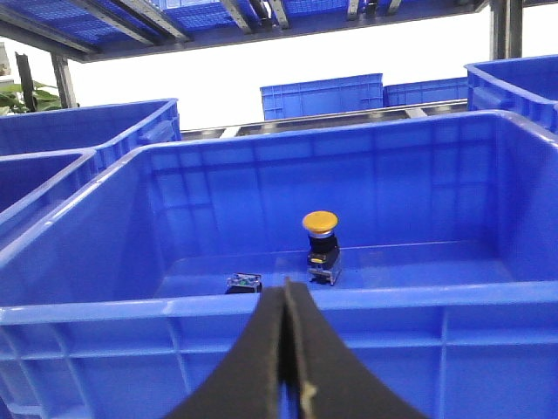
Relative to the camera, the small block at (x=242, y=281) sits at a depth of 469 mm.
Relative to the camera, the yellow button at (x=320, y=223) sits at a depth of 466 mm.
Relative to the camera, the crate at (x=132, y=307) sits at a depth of 227 mm.
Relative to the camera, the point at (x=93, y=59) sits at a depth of 2177 mm.
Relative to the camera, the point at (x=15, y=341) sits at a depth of 237 mm.
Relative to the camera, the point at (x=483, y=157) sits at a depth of 491 mm.
